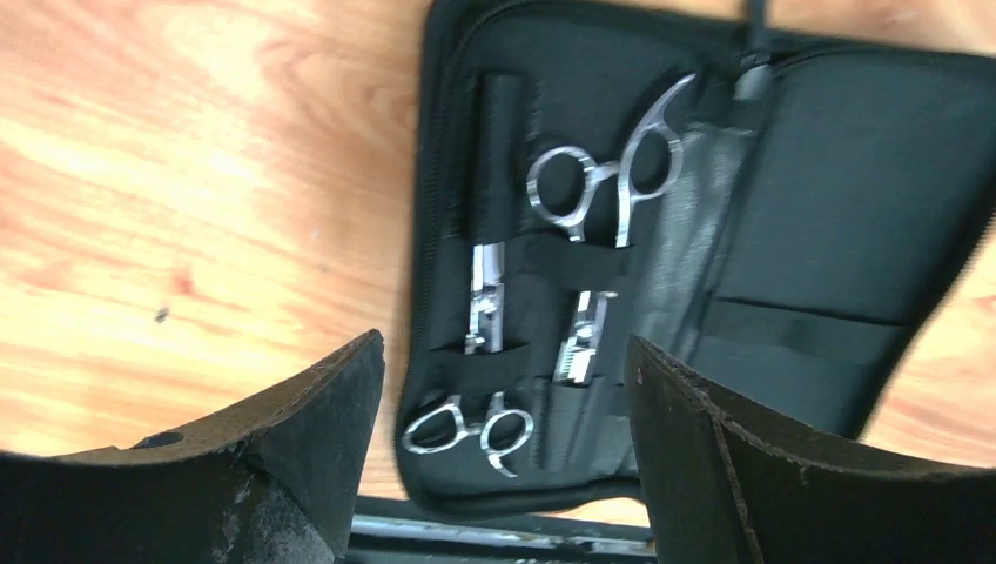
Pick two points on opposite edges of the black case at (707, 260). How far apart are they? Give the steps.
Physical size ≈ 20.8 cm
Endpoints: (415, 259), (965, 262)
Size in pixels = √((965 − 415)² + (262 − 259)²) = 550 px
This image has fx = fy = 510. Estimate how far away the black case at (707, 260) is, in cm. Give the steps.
Distance = focal length × physical size / size in pixels = 510 × 20.8 / 550 = 19.3 cm
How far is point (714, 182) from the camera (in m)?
0.184
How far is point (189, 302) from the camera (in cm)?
17.2
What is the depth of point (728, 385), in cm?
23.0
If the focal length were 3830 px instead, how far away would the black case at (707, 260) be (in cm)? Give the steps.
Distance = focal length × physical size / size in pixels = 3830 × 20.8 / 550 = 144.8 cm
